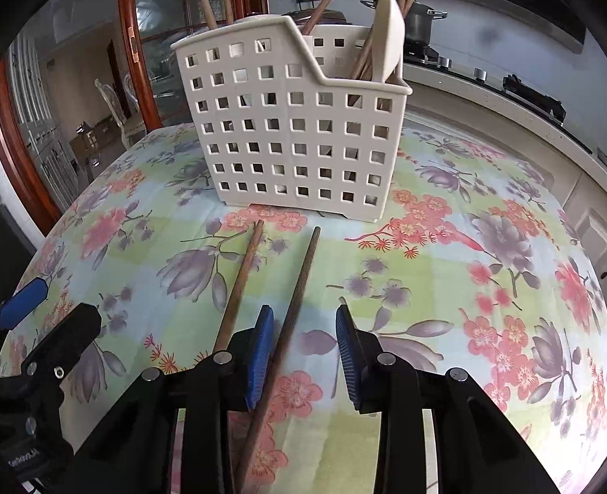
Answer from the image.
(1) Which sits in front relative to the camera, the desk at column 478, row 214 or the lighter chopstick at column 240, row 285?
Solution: the lighter chopstick
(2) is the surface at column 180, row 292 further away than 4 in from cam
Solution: yes
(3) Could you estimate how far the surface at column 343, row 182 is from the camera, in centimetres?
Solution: 16.4 cm
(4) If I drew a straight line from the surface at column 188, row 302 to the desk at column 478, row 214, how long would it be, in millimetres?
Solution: 268 mm
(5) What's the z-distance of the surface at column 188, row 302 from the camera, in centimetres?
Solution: 14.8 cm
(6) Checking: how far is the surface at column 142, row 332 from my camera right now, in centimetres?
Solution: 13.2 cm
